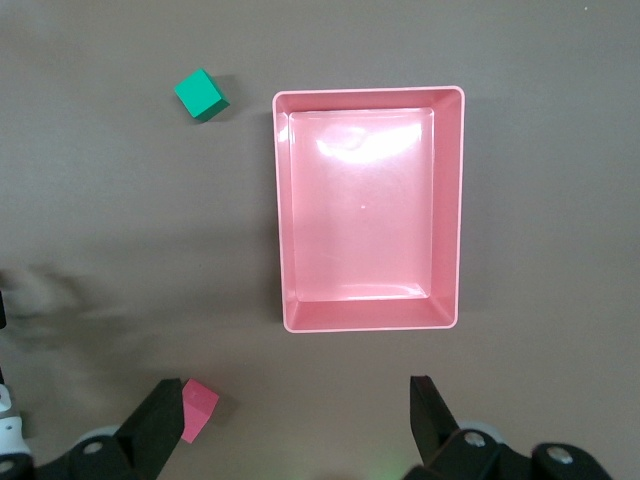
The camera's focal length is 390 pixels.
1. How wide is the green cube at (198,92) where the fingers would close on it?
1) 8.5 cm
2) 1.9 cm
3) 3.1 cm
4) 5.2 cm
4)
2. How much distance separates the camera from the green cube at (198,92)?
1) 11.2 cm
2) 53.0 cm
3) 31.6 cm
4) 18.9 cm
2)
